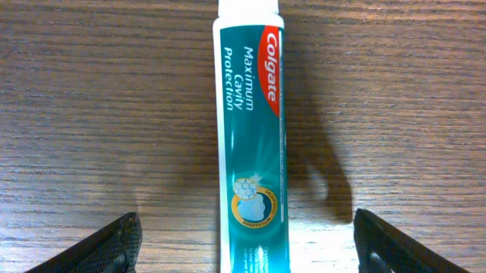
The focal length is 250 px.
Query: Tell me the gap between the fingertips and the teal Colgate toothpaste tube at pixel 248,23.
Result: 7.1 cm
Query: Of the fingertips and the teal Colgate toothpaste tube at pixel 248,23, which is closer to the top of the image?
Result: the teal Colgate toothpaste tube at pixel 248,23
